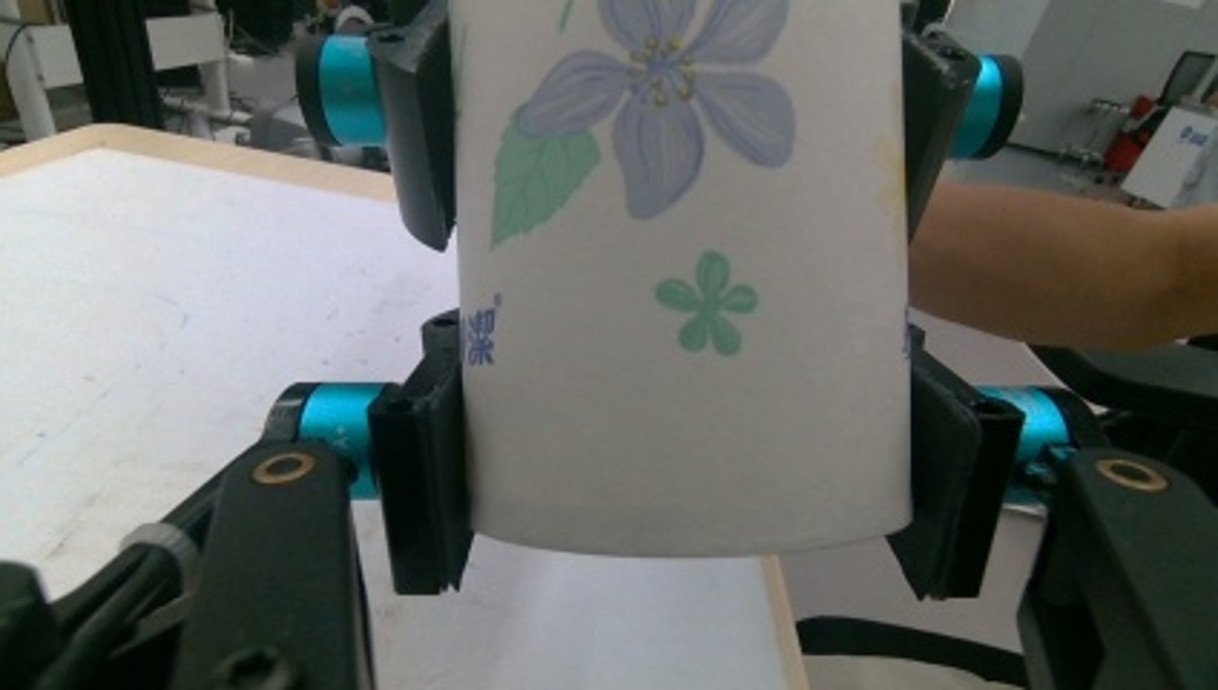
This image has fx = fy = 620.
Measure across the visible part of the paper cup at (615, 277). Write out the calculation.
Real size ≈ 5.8 cm
Endpoints: (460, 282), (905, 269)
Size in the image = √((905 − 460)² + (282 − 269)²) = 445 px
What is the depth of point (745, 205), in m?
0.070
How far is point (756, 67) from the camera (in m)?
0.070
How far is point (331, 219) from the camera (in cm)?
46.9
